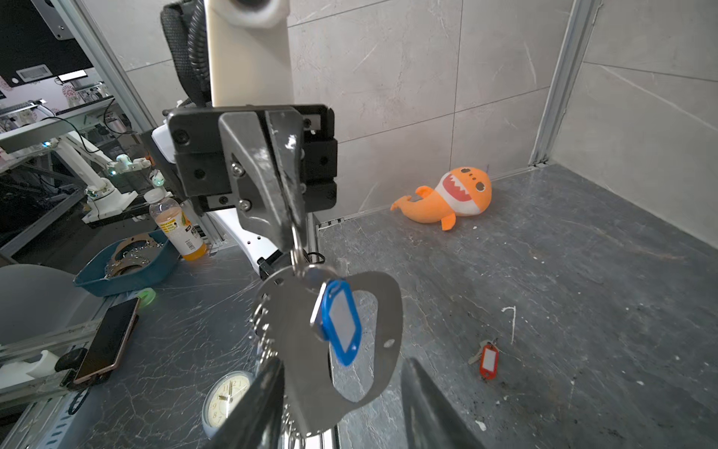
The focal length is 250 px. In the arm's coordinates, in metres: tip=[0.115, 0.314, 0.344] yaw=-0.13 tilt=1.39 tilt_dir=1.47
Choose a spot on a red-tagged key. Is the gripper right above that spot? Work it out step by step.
Red-tagged key: at (487, 359)
Where the gripper would land: below the picture
Offset right in the picture ≈ 0.176 m
Offset up in the picture ≈ 0.141 m
Picture right, in the arm's axes = (cos(yaw), sin(yaw)) = (cos(-0.13), sin(-0.13)) = (0.992, -0.130)
Picture up, in the arm's axes = (-sin(yaw), cos(yaw)) = (0.130, 0.992)
Move = offset right × picture right + offset up × picture up = 0.176 × (0.992, -0.130) + 0.141 × (0.130, 0.992) = (0.193, 0.117) m
Target = tip + move = (0.115, 0.314) + (0.193, 0.117) = (0.308, 0.431) m
Length of the move = √(0.193² + 0.117²) = 0.226 m
Lined up (within 0.02 m)? 0.226 ≥ 0.02, so no
